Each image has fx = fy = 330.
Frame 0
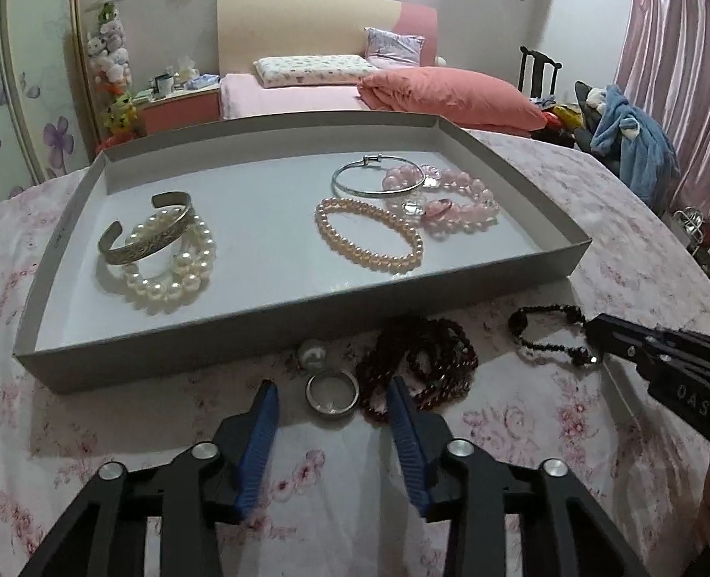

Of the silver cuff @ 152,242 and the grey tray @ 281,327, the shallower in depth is the grey tray.
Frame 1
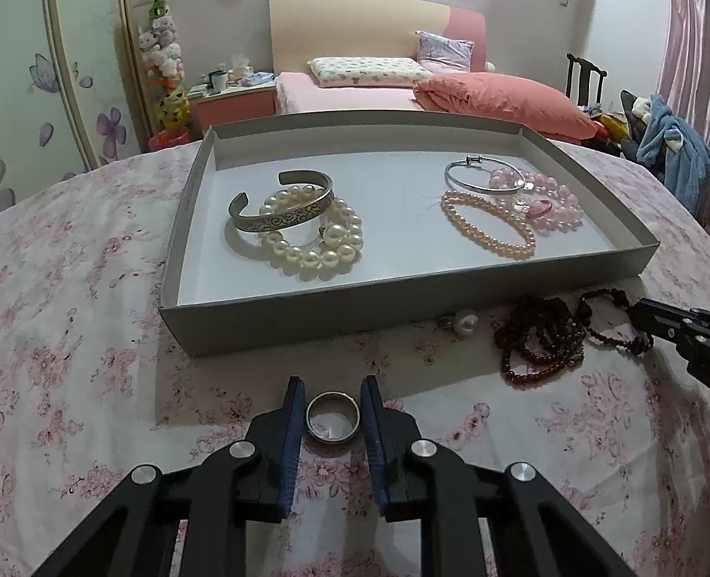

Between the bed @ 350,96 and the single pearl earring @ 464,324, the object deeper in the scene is the bed.
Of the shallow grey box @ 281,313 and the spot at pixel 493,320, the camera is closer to the shallow grey box @ 281,313.
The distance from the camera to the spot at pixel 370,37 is one hundred sixty-three centimetres.
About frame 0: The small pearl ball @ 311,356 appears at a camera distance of thirteen centimetres.
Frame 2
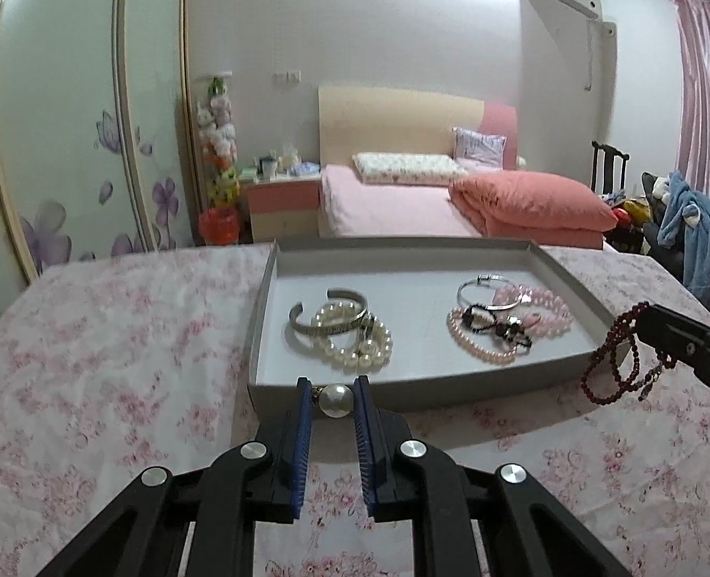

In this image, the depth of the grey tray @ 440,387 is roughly nineteen centimetres.
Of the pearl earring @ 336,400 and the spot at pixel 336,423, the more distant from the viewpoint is the spot at pixel 336,423.
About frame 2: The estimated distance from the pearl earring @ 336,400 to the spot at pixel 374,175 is one hundred seventy-eight centimetres.
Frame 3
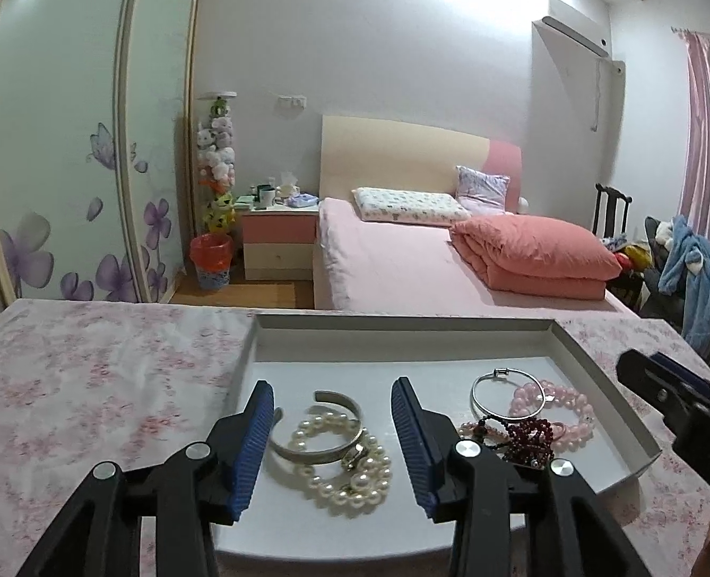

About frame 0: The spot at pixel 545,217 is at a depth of twenty-one centimetres.
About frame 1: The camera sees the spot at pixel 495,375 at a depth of fourteen centimetres.
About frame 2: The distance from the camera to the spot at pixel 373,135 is two hundred three centimetres.
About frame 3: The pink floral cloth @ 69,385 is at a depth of twenty centimetres.
